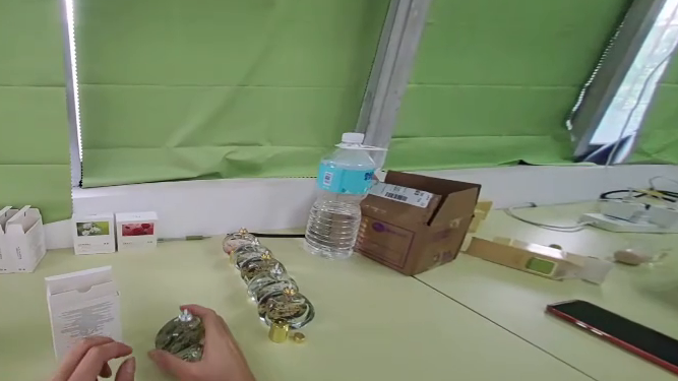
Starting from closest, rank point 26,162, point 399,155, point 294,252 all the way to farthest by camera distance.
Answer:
point 26,162 < point 294,252 < point 399,155

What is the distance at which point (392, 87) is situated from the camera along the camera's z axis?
0.871 m

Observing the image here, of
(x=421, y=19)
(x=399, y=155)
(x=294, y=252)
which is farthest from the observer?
(x=399, y=155)

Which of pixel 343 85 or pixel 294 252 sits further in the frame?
pixel 343 85

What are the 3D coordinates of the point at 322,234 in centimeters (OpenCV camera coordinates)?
(-3.1, 11.5, 70.8)

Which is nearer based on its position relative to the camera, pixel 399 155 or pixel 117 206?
pixel 117 206

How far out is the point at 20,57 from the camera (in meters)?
0.335

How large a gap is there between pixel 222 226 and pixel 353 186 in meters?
0.281

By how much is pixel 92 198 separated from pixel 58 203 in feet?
0.217

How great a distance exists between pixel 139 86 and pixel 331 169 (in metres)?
0.434

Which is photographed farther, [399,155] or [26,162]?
[399,155]

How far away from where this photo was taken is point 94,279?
0.307 metres

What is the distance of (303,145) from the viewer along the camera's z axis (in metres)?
0.848

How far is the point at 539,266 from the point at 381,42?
0.646 m

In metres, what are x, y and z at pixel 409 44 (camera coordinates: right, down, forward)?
(0.143, -0.418, 0.829)

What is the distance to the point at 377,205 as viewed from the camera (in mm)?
721

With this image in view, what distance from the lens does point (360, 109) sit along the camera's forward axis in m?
0.897

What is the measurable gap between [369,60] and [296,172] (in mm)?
377

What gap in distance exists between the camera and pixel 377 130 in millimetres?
918

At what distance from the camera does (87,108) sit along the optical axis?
0.498 meters

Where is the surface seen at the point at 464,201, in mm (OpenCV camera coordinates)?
(187, 21, 743)

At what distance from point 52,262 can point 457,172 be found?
1.095m

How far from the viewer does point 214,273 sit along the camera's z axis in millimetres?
556
